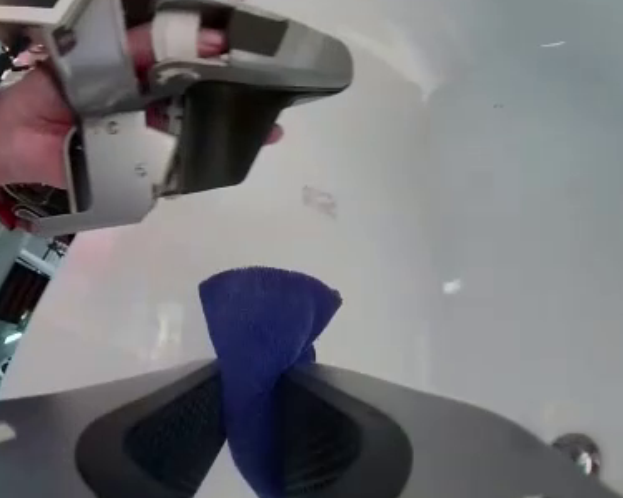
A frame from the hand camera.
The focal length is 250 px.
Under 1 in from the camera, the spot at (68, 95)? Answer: no
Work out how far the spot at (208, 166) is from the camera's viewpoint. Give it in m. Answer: 0.135
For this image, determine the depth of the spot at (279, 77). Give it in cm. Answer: 10.5
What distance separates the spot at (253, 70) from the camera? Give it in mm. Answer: 96
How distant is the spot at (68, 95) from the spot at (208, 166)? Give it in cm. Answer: 8.4
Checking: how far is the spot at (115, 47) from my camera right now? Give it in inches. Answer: 2.3
